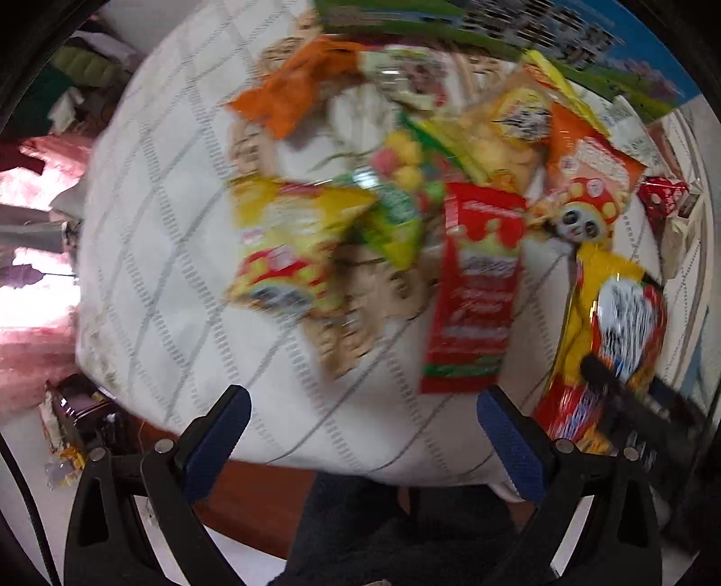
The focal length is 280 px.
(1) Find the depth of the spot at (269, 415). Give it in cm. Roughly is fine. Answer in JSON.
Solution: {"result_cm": 18}
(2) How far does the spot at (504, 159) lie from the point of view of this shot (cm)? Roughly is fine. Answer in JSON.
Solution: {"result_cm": 13}
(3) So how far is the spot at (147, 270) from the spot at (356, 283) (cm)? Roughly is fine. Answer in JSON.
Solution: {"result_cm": 16}
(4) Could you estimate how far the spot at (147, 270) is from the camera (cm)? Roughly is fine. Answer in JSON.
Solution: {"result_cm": 17}
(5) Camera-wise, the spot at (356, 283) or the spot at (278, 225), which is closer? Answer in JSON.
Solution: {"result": "spot at (278, 225)"}
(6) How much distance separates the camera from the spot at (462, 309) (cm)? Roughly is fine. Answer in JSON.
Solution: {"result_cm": 14}
